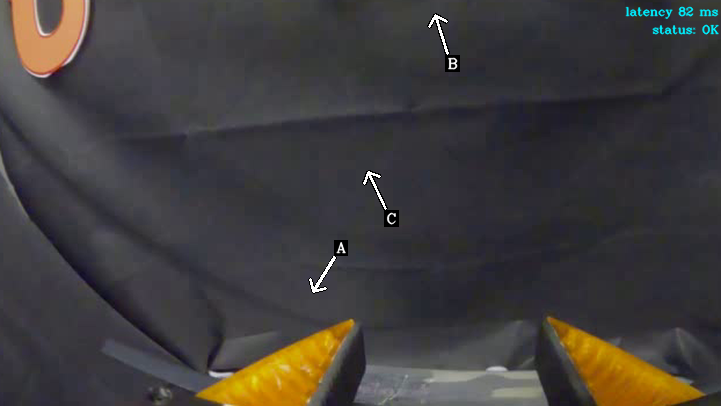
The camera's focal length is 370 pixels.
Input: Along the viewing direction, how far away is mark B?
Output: From the viewpoint of this photo, mark B is 30.0 cm away.
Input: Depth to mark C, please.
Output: The distance from the camera to mark C is 45.0 cm.
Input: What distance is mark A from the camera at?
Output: In this image, the depth of mark A is roughly 65.6 cm.
